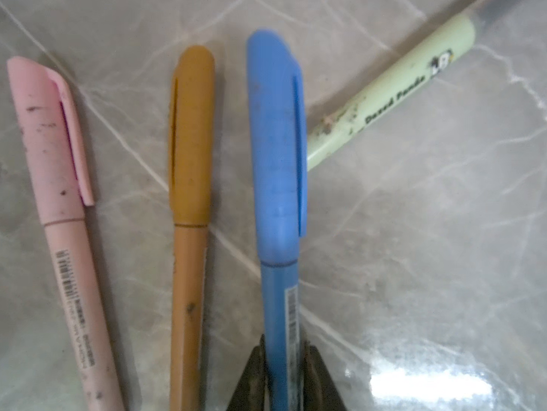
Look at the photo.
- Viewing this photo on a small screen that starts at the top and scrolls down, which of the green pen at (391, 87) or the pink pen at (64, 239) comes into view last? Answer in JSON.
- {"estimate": "the pink pen"}
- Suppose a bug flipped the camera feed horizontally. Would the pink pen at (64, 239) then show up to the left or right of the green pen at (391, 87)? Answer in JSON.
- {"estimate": "right"}
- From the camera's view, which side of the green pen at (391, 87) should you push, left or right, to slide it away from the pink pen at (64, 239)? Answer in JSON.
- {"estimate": "left"}
